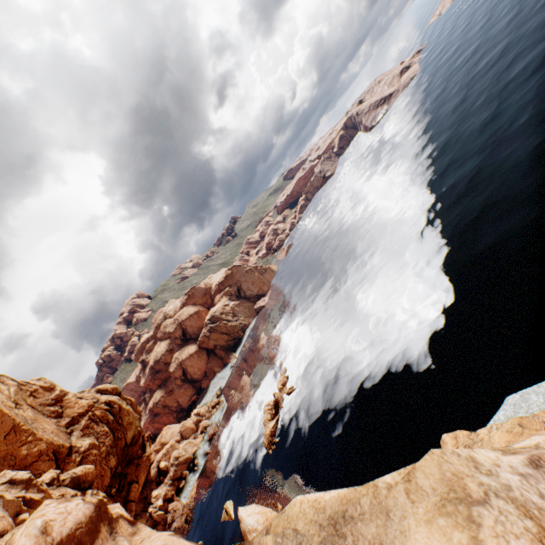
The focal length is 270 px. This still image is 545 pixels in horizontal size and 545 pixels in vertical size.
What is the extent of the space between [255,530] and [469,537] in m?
37.0

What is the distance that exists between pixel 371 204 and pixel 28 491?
80900 millimetres

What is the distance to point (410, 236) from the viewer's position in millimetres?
51656

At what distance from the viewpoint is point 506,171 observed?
4038 cm

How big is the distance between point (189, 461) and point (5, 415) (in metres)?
54.7

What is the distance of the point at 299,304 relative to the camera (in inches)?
3110

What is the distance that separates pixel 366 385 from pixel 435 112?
78.4 m

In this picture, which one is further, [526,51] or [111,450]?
[526,51]

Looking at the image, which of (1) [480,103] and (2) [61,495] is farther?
(1) [480,103]

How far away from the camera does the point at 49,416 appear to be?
127 ft

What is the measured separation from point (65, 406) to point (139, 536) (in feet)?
154

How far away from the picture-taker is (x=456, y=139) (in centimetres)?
5831

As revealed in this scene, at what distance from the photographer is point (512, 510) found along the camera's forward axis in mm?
3312

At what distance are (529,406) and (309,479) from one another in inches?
1125

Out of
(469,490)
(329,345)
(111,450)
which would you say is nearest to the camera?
(469,490)

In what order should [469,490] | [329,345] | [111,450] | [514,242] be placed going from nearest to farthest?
[469,490]
[514,242]
[111,450]
[329,345]

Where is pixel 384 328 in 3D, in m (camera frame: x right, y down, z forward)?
(17.62, 8.78, 42.88)

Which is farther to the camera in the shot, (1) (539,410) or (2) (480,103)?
(2) (480,103)

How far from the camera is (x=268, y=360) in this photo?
74188 mm

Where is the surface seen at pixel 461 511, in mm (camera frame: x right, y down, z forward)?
(2440, 3090, 3525)

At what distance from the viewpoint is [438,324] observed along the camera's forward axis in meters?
34.7

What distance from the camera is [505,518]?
128 inches

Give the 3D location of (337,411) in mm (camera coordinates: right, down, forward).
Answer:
(9787, 20917, 40938)
